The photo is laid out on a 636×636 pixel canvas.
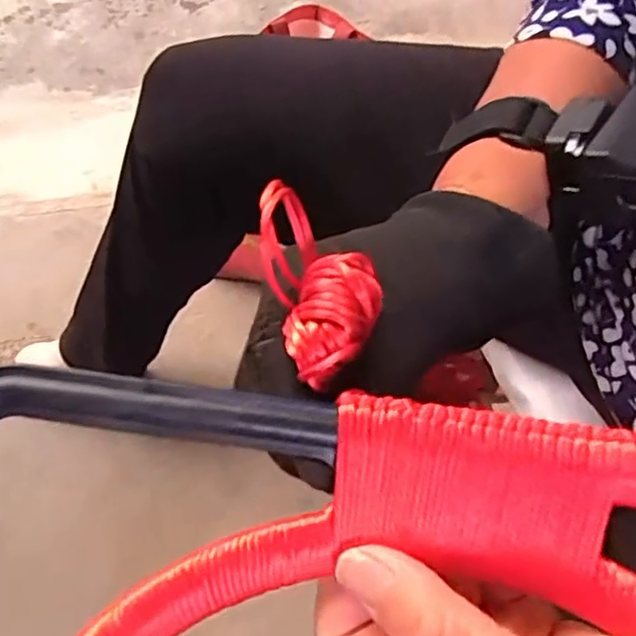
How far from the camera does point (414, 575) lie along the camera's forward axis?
7.32 inches

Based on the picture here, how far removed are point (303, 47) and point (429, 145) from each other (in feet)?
0.44

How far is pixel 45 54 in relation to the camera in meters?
1.15

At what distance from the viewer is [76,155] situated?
1010 mm

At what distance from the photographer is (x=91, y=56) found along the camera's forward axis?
112.5 cm

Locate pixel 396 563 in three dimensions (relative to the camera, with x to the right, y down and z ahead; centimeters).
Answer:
(2.1, 6.9, 18.9)

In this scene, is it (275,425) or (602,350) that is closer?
(275,425)

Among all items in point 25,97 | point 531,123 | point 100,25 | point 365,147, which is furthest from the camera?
point 100,25

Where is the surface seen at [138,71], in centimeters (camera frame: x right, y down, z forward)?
(-33.8, -46.3, 111.9)

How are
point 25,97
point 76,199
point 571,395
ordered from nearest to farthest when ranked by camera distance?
point 571,395
point 76,199
point 25,97

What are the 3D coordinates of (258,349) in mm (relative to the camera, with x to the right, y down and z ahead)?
(-21, 10, 214)

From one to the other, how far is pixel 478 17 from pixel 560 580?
4.129 ft

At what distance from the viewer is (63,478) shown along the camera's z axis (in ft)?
2.56

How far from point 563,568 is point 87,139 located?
103.9cm

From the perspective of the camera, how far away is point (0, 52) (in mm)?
1160

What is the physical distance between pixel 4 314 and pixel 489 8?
106.5 centimetres

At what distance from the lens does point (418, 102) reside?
49.4cm

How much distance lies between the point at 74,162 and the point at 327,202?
631 millimetres

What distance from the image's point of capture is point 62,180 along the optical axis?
3.200 feet

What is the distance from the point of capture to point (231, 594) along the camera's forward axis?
196 mm

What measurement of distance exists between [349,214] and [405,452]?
38.1cm

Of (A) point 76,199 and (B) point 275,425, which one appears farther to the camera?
(A) point 76,199

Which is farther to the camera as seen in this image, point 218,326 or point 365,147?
point 218,326
